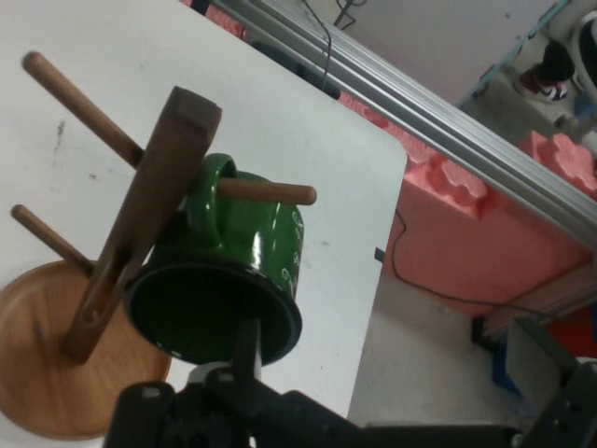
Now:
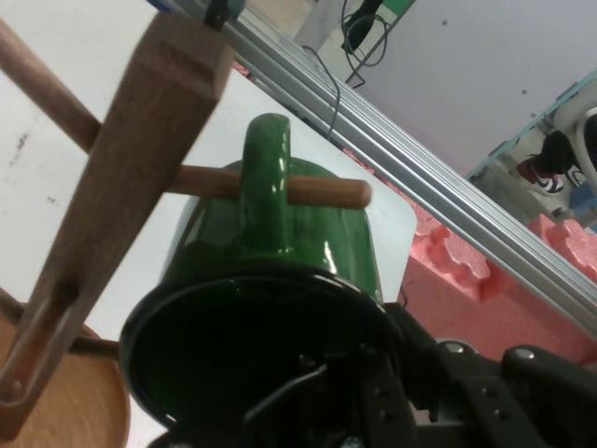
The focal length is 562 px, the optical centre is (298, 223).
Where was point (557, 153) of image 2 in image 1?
[558, 61]
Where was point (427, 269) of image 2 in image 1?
[427, 193]
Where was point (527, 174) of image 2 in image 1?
[530, 84]
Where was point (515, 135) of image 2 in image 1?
[503, 59]
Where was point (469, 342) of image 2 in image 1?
[471, 255]
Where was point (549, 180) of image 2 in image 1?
[553, 88]
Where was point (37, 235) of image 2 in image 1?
[86, 207]
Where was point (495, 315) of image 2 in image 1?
[493, 230]
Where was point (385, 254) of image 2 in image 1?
[379, 190]
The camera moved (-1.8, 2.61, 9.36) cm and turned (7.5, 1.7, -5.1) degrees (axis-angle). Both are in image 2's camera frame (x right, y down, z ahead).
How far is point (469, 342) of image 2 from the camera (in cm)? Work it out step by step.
Same point in image 1: (471, 255)
Lens distortion: small
With the camera's turn undone = (471, 255) rotated by (-7.5, -1.7, 5.1) degrees = (449, 344)
Parallax in x = 449 - 469 = -20 px
Pixels from centre = 449 - 298 = 151 px
Depth = (focal length * move right - pixels from centre * move ahead) / parallax = (562 * (-1.8) - 151 * 9.36) / (-20) = (-1011.6 - 1413.36) / (-20) = -2424.96 / (-20) = 121.2 cm
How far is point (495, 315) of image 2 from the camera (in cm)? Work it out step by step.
Same point in image 1: (493, 230)
Lens distortion: small
With the camera's turn undone = (493, 230) rotated by (-7.5, -1.7, 5.1) degrees = (472, 320)
Parallax in x = 472 - 495 = -23 px
Pixels from centre = 472 - 298 = 174 px
Depth = (focal length * move right - pixels from centre * move ahead) / parallax = (562 * (-1.8) - 174 * 9.36) / (-23) = (-1011.6 - 1628.64) / (-23) = -2640.24 / (-23) = 114.8 cm
